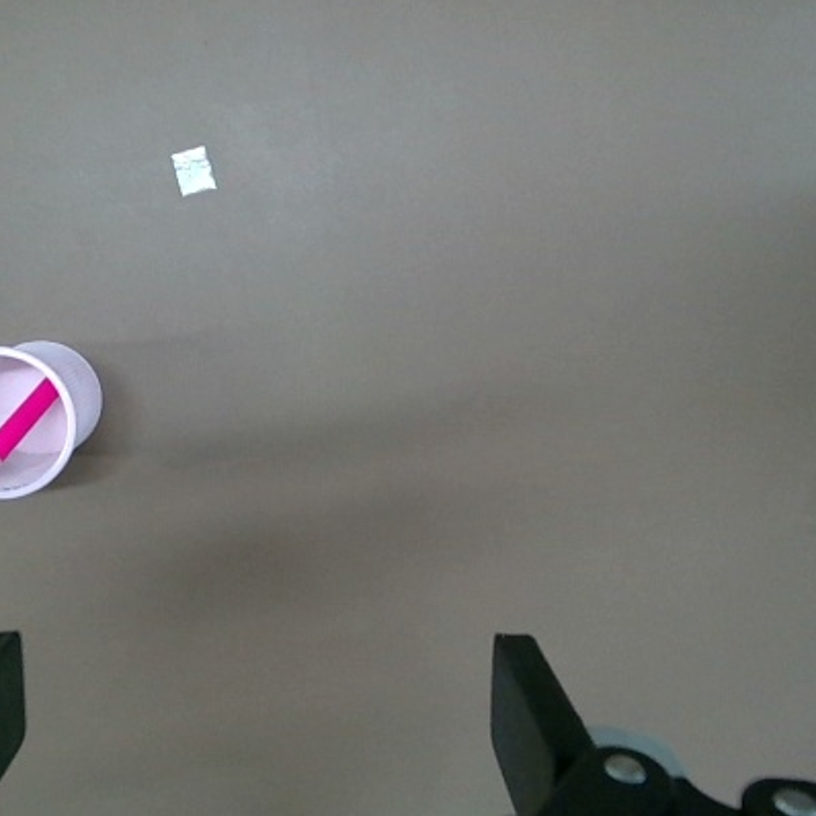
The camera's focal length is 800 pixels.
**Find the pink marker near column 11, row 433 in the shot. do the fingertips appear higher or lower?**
Lower

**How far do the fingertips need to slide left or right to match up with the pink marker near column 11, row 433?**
Left: 17.2 centimetres

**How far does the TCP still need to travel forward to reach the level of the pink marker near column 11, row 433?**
Roughly 31.5 centimetres

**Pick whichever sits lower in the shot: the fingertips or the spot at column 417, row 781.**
The spot at column 417, row 781

